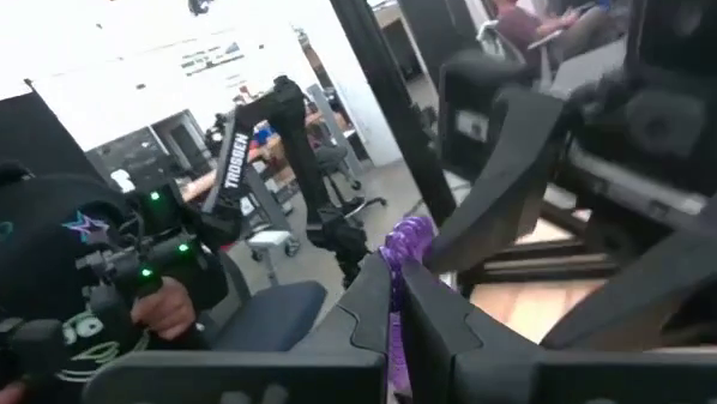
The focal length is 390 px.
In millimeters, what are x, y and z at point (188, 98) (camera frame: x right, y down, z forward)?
(-1804, -1096, 4129)

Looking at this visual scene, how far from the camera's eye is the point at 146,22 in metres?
3.903

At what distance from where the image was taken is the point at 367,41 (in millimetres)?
488

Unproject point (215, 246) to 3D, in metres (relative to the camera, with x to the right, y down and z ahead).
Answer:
(-0.218, 0.067, 0.591)

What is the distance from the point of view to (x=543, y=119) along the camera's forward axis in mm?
145

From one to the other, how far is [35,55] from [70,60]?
0.239 meters

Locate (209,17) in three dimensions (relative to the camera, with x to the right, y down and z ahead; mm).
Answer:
(-1670, -2064, 4341)

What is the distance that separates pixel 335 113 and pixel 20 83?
2.837m

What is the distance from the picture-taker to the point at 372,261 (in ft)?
0.340

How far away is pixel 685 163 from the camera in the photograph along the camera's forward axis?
126 mm

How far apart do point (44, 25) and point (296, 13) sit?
234.3cm

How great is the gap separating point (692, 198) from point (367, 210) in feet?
11.728

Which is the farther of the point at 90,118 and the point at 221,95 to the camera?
the point at 221,95

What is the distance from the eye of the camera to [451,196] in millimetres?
550

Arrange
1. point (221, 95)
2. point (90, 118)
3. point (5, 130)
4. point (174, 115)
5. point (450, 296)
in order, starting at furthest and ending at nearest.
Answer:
point (221, 95)
point (174, 115)
point (90, 118)
point (5, 130)
point (450, 296)

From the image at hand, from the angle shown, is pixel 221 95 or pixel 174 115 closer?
pixel 174 115

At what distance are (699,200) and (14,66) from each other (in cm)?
434.4

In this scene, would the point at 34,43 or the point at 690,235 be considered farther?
the point at 34,43

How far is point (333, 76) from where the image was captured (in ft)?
14.636

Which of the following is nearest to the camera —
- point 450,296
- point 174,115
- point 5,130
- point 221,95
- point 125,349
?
point 450,296

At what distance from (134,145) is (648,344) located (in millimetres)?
4300

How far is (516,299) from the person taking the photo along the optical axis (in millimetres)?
531

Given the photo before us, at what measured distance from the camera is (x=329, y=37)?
4295 millimetres
